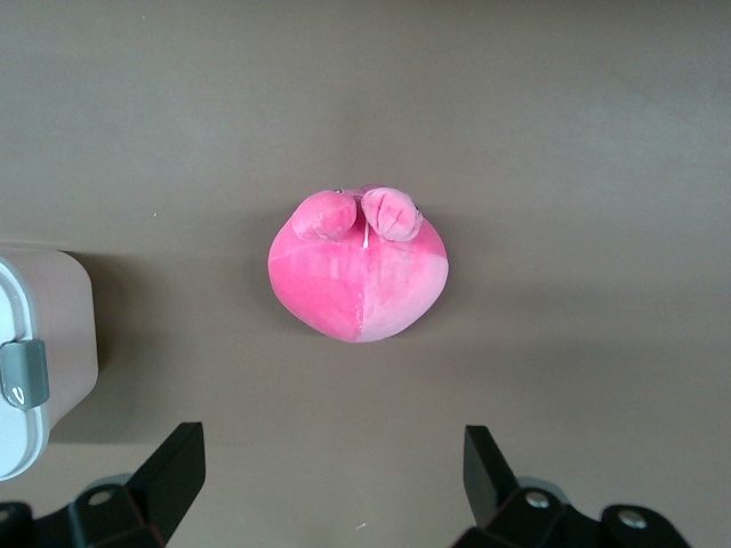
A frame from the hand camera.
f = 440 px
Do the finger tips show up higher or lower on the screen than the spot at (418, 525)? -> Higher
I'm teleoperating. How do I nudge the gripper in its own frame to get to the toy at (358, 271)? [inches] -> Right: 0.1 in, then up: 1.4 in, then forward: 9.8 in
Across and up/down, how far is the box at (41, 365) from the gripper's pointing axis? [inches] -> Left: 11.8 in, then down: 2.2 in
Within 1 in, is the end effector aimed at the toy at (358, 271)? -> No
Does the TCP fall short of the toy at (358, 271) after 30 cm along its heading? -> No
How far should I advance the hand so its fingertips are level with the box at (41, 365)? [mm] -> 254 mm
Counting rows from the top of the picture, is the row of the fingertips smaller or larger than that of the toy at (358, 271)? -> Larger
